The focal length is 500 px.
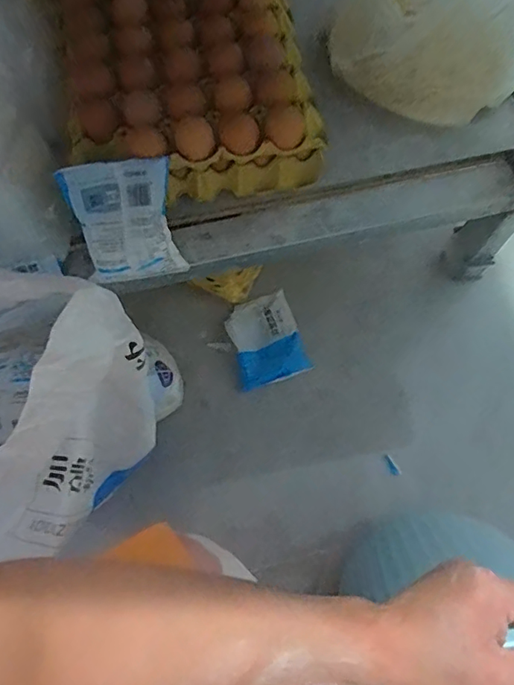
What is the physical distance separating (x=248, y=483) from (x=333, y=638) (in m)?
0.448

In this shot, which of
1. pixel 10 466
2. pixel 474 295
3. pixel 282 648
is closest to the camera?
pixel 282 648

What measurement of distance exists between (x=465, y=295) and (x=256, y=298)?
1.124 ft

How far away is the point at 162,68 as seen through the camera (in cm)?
56.5

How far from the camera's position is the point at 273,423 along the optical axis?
0.775 m

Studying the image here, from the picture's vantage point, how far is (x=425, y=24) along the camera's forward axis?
1.867ft

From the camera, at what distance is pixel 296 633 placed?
31.6 cm

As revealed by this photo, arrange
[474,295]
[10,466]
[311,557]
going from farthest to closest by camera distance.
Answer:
[474,295]
[311,557]
[10,466]

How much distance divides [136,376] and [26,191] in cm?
23.8

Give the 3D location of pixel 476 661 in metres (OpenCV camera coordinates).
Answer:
(0.137, 0.200, 0.311)

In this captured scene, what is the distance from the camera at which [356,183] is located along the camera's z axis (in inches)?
24.93

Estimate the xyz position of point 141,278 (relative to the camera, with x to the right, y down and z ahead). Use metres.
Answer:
(-0.137, -0.076, 0.588)

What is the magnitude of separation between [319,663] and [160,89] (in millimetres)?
562

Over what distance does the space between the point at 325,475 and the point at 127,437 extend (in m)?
0.347

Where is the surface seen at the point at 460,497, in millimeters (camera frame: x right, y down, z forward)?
(300, 228, 730)

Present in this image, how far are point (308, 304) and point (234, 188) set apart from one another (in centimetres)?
26.5

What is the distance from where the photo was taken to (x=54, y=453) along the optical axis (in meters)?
0.398

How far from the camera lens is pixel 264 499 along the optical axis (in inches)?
29.70

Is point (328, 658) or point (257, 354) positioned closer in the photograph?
point (328, 658)

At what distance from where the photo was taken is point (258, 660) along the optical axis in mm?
307

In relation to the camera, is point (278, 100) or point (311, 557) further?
point (311, 557)

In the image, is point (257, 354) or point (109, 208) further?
point (257, 354)

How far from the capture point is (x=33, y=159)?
50.8 centimetres
